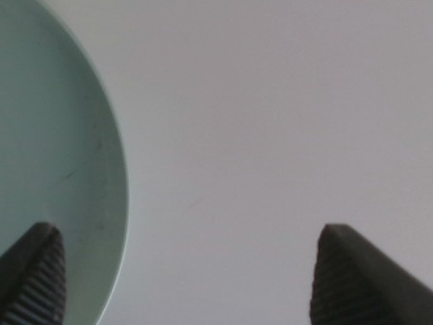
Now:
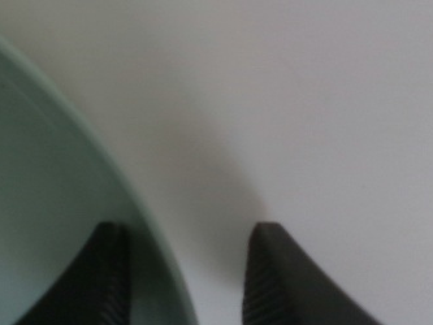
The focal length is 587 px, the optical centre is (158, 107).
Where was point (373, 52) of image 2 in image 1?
[247, 40]
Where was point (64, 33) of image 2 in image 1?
[88, 27]
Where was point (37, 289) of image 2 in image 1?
[63, 173]
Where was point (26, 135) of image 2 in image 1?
[65, 79]
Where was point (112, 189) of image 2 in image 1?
[109, 111]
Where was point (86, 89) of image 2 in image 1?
[98, 58]
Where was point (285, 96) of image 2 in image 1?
[203, 63]
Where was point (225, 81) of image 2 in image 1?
[171, 54]
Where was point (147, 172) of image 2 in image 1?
[129, 106]
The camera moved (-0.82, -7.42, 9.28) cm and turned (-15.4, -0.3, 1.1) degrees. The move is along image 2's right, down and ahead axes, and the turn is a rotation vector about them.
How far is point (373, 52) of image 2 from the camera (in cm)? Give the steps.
Match in image 1: (247, 40)
Lens distortion: small
Without the rotation = (247, 40) rotated by (15.4, 0.3, -1.1) degrees = (254, -131)
Disparity in y = -131 - 52 = -183 px
Pixels from centre = -131 - 107 = -238 px
Depth = (focal length * move down - pixels from centre * move ahead) / disparity = (587 * (-7.42) - (-238) * 9.28) / (-183) = (-4355.54 - (-2208.64)) / (-183) = -2146.9 / (-183) = 11.7 cm
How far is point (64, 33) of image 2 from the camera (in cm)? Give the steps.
Match in image 1: (88, 27)
Lens distortion: small
Without the rotation = (88, 27) rotated by (15.4, 0.3, -1.1) degrees = (83, -142)
Disparity in y = -142 - 33 = -175 px
Pixels from centre = -142 - 107 = -249 px
Depth = (focal length * move down - pixels from centre * move ahead) / disparity = (587 * (-7.42) - (-249) * 9.28) / (-175) = (-4355.54 - (-2310.72)) / (-175) = -2044.82 / (-175) = 11.7 cm
